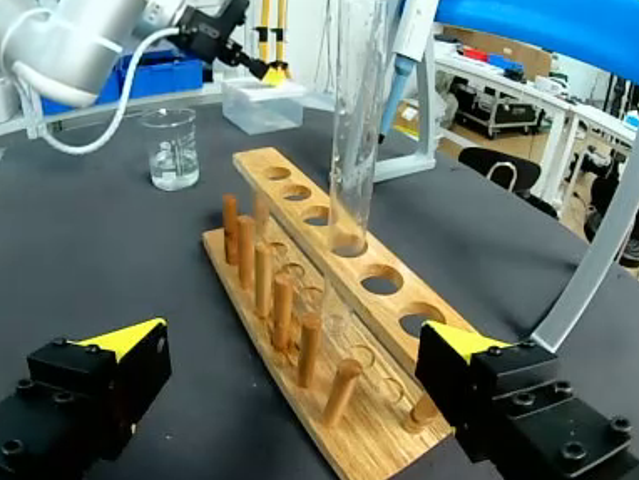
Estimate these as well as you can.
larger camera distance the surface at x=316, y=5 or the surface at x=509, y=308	the surface at x=316, y=5
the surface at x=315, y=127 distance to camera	0.565 m
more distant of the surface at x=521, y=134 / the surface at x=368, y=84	the surface at x=521, y=134
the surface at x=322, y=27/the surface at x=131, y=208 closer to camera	the surface at x=131, y=208
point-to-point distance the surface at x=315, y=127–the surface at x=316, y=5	2.176 m
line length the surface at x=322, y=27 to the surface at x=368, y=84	2.608 m
